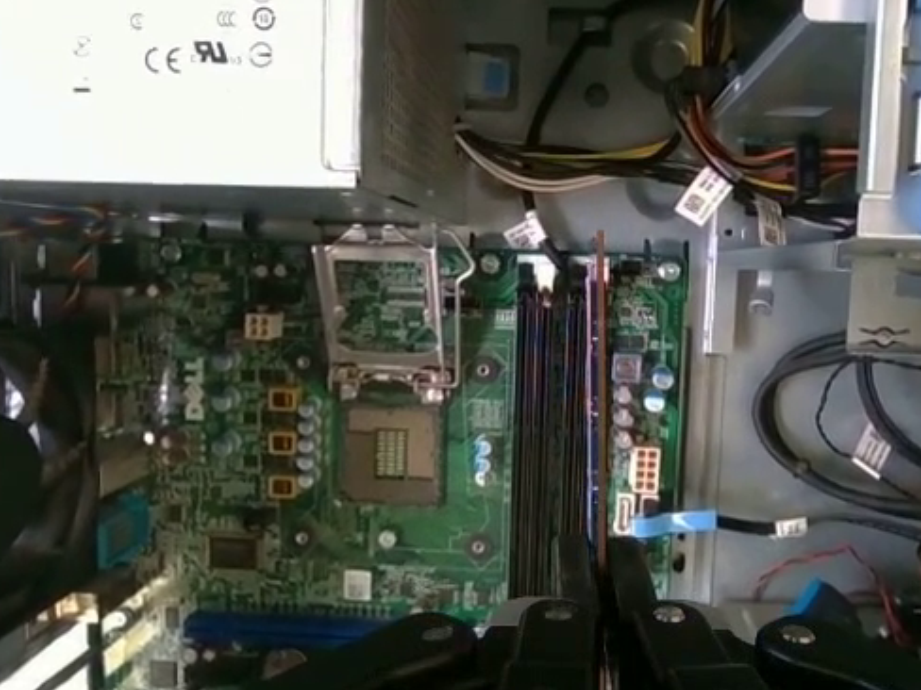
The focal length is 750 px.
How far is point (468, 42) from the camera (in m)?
0.30
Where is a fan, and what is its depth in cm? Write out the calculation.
Location: (19, 479)
Edges: (19, 332), (19, 621)
Size in the image = 621 − 332 = 289 px
Real size ≈ 9.2 cm
Distance = focal length × real size / size in the image = 750 × 9.2 / 289 = 23.9 cm
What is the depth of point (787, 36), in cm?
16.8
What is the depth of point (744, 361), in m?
0.32
